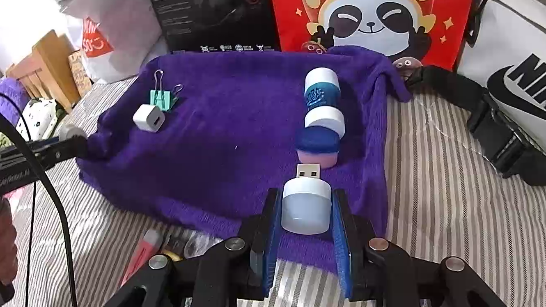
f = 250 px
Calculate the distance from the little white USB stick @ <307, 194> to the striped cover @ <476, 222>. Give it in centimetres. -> 16.5
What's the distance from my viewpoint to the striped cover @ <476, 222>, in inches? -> 6.7
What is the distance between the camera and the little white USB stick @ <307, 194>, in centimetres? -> 10.8
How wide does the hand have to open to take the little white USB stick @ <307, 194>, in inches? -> 0.9
